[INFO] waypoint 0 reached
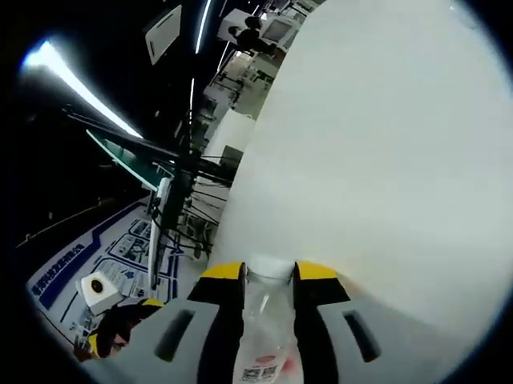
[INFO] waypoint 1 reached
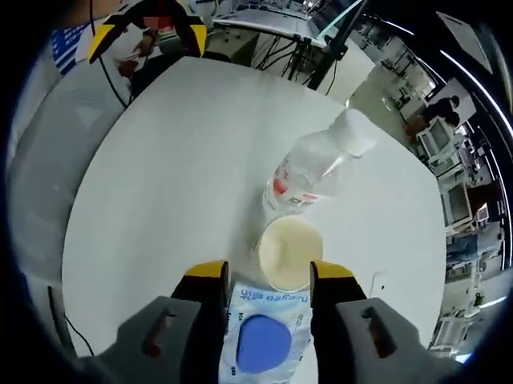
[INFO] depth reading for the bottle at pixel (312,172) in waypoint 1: 12.7 centimetres
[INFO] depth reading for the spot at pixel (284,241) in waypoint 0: 15.4 centimetres
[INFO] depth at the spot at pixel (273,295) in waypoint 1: 17.7 centimetres
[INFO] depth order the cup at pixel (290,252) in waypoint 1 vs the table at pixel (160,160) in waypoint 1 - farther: The table
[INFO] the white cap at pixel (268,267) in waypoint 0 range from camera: 10.1 centimetres
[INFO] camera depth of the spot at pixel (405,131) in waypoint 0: 7.5 centimetres
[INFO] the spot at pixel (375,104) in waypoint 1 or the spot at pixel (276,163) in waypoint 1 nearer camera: The spot at pixel (276,163) in waypoint 1
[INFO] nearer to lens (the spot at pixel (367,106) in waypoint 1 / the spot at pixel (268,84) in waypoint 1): The spot at pixel (268,84) in waypoint 1
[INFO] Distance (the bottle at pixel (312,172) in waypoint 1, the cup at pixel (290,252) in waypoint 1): 7.6 centimetres
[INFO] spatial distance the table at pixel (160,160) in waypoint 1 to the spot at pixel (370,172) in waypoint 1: 42.1 centimetres
